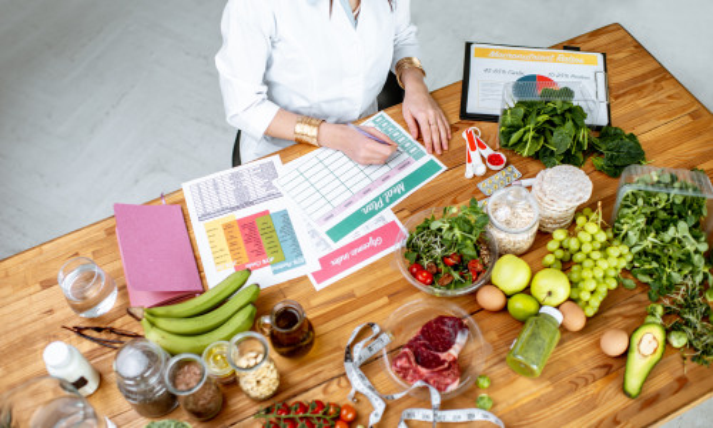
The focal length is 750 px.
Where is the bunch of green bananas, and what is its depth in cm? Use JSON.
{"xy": [203, 317], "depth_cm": 120.2}
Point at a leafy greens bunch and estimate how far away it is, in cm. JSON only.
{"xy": [565, 134], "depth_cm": 133.6}
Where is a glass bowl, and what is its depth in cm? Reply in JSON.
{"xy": [412, 327], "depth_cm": 123.0}
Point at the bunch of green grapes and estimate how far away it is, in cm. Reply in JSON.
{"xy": [588, 258], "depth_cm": 123.9}
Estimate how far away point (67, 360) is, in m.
1.132
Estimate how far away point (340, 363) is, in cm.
120.3
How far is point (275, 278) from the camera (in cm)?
128.7
